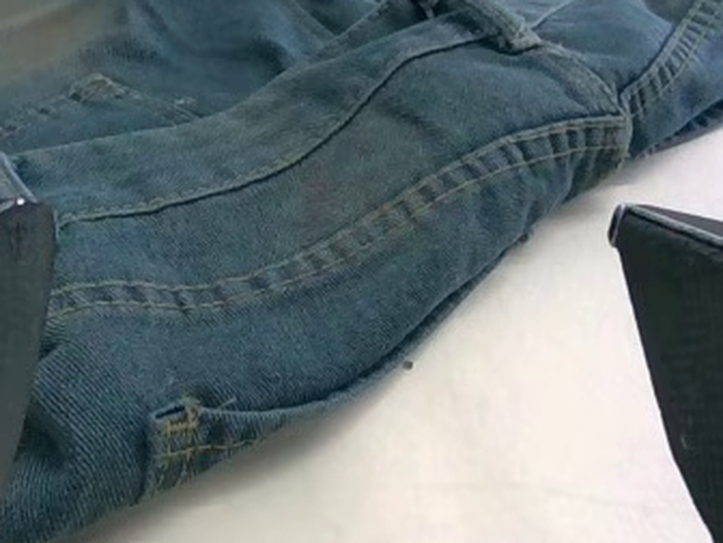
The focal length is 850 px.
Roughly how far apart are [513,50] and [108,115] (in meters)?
0.14

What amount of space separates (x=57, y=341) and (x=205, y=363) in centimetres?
3.5

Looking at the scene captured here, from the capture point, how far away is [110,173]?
24.5 centimetres

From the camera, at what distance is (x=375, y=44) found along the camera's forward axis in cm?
30.3

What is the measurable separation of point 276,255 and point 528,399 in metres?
0.07

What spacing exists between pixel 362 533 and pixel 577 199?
0.15 meters

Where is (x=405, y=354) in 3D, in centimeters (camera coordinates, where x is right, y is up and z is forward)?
(1.0, -2.1, 21.7)

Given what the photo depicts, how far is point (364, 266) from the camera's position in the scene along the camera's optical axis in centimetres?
22.5

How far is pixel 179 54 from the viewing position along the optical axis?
11.93 inches

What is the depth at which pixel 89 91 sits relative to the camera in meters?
0.28

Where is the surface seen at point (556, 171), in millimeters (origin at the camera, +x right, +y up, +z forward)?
(59, 31, 268)

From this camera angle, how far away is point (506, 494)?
19.7 centimetres

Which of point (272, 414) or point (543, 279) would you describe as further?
point (543, 279)

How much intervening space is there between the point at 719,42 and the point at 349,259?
196mm

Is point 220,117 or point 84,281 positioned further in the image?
point 220,117

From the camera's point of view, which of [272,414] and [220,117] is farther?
[220,117]

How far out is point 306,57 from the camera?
12.18 inches

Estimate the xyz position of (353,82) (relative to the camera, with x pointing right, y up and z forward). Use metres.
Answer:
(-0.003, 0.065, 0.291)

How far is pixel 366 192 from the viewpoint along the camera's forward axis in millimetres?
250

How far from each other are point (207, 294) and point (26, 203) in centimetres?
12.3

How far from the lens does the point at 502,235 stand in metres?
0.25
